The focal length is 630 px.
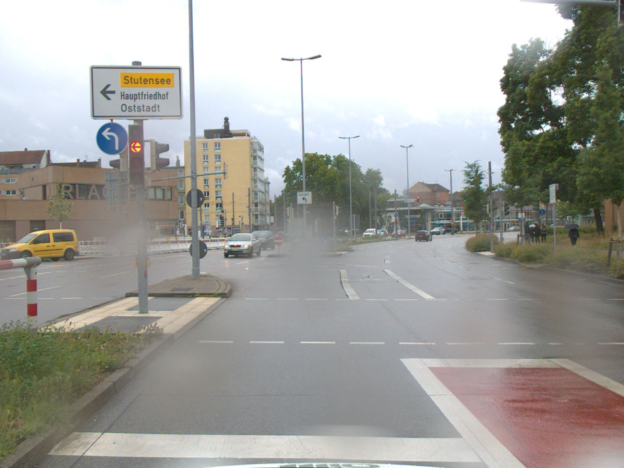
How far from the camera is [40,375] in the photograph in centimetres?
542

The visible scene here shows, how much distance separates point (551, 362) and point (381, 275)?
48.4ft

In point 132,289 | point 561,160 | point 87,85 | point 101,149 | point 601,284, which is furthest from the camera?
point 561,160

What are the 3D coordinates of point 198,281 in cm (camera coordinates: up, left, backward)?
(-135, 337, -1858)

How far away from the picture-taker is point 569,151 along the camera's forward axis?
152ft

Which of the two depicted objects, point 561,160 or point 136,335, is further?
point 561,160

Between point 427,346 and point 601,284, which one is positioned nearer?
point 427,346

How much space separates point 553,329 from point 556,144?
38.9 m

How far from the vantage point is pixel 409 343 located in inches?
356

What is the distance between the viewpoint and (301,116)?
133 feet

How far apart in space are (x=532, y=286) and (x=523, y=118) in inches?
1453

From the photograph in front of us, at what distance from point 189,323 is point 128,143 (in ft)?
11.7

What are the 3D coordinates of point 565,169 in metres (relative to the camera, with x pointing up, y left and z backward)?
(4.37, -17.85, -44.78)

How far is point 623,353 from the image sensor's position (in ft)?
26.6

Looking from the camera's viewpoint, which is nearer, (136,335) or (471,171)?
(136,335)

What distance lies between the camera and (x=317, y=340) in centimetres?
902

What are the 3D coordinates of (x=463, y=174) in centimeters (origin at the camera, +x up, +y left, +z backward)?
(474, -1257, -5279)

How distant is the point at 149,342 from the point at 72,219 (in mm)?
45319

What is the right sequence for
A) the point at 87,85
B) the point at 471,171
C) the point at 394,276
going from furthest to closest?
1. the point at 471,171
2. the point at 394,276
3. the point at 87,85

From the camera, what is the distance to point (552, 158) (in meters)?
46.5

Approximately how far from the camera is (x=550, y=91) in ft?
173

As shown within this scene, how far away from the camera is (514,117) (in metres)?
52.0

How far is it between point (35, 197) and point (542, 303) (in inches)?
2175
